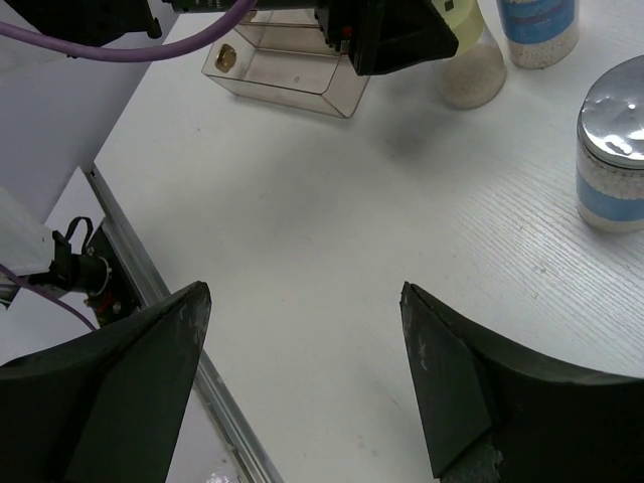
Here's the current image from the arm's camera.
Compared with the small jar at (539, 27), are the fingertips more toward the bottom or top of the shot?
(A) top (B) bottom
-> B
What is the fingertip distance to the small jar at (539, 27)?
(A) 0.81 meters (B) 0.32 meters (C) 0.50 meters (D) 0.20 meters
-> B
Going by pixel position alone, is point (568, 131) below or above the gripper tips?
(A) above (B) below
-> A
